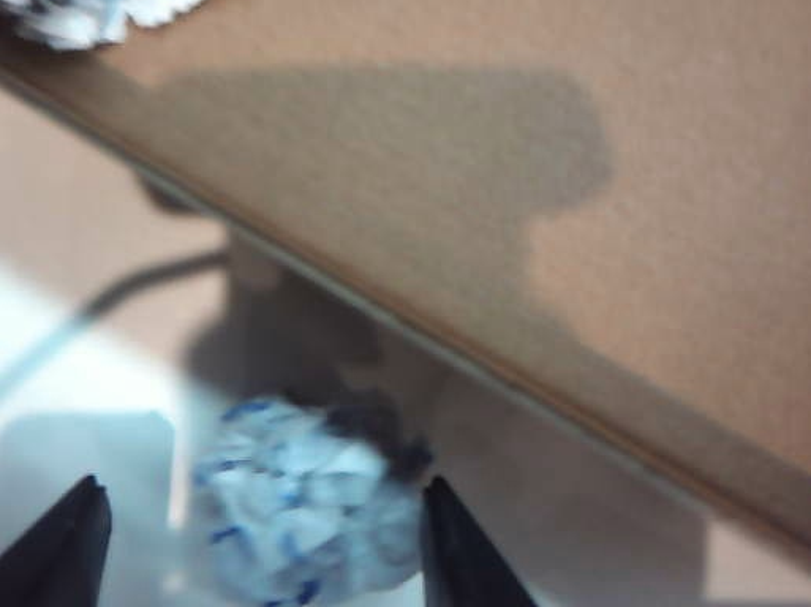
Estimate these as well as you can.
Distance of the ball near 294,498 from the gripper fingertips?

0.007 m

